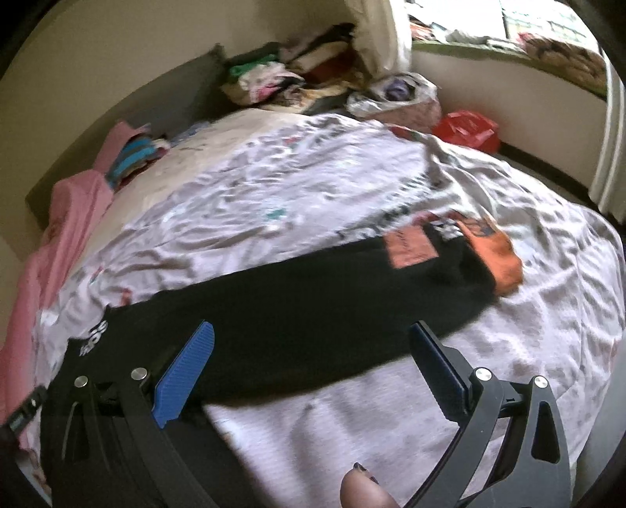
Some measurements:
**Next, the distance between the surface at (479, 291) and the surface at (374, 101).**
4.6 feet

**How far away from the viewer does the surface at (479, 291) sit?**
0.5 feet

**Give me the depth of the surface at (343, 50).**
4.1 feet

**depth of the surface at (283, 89)**
4.1 feet

**Depth to the surface at (374, 101), please.**
3.8 feet

**Determine whether the surface at (297, 66) is positioned at a distance of less than 7 feet from the camera. Return a boolean.**
true

